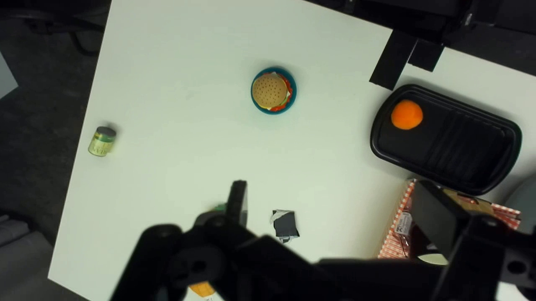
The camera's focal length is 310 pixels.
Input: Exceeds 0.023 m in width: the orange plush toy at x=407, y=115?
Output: yes
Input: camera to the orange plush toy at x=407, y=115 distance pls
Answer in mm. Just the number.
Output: 572
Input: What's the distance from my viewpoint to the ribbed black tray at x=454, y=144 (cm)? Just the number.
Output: 60.2
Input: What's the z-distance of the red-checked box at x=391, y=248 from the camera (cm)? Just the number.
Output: 64.3
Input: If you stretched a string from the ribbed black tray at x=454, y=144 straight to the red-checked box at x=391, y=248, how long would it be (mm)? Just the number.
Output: 246
